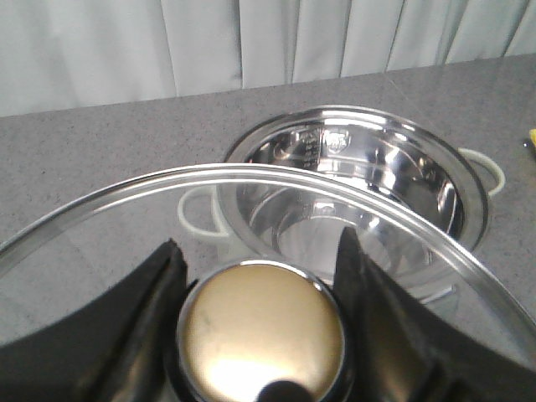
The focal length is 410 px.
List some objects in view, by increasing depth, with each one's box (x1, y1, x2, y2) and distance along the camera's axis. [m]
yellow object: [179, 261, 344, 402]; 0.094 m
stainless steel pot: [225, 106, 504, 250]; 0.443 m

